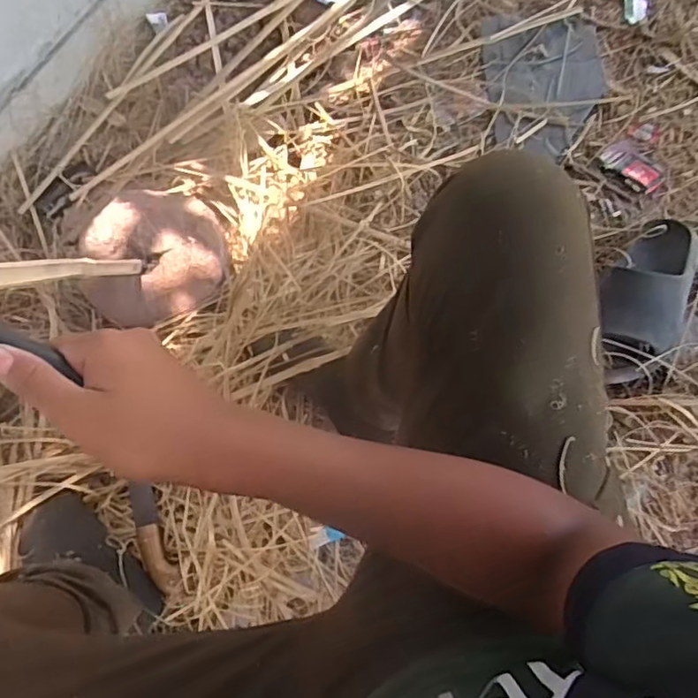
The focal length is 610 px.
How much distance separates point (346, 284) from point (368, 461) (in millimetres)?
599

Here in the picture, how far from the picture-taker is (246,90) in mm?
1042

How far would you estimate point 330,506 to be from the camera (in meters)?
0.357

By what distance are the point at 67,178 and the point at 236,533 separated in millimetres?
659

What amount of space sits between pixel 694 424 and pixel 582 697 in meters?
0.626

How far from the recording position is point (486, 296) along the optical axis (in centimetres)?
43.4

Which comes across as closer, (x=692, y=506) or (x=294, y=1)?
(x=692, y=506)

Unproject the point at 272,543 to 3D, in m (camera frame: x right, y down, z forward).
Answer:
(-0.098, 0.251, 0.778)

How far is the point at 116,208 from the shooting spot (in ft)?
2.887

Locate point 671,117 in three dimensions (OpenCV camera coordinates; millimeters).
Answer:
(513, -367, 961)

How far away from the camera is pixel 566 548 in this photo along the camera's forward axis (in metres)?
0.317

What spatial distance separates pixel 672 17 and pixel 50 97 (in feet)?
3.458

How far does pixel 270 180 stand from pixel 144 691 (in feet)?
2.532

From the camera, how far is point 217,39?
1089mm

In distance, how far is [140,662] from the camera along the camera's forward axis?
402 mm

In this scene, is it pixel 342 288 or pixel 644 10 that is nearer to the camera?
pixel 342 288

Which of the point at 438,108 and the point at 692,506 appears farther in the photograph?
the point at 438,108

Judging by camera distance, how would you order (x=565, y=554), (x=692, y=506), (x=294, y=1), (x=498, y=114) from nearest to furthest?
(x=565, y=554) → (x=692, y=506) → (x=498, y=114) → (x=294, y=1)

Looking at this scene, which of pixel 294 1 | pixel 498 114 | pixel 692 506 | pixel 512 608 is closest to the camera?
pixel 512 608

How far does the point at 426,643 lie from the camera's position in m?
0.386

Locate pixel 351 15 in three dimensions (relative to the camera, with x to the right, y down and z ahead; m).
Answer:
(0.004, -0.604, 1.097)

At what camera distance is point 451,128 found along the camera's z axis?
1017 millimetres

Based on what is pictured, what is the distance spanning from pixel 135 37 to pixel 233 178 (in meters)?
0.365
